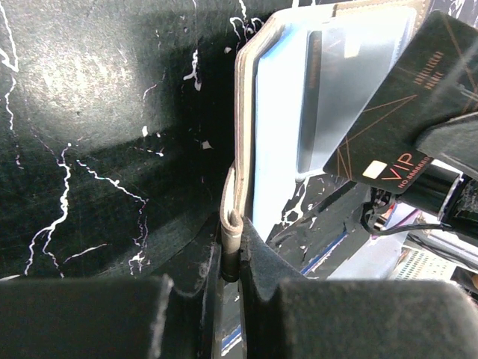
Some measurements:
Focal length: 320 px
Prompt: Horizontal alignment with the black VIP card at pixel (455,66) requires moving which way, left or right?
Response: right

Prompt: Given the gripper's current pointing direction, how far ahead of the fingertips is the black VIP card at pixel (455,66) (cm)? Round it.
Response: about 5 centimetres

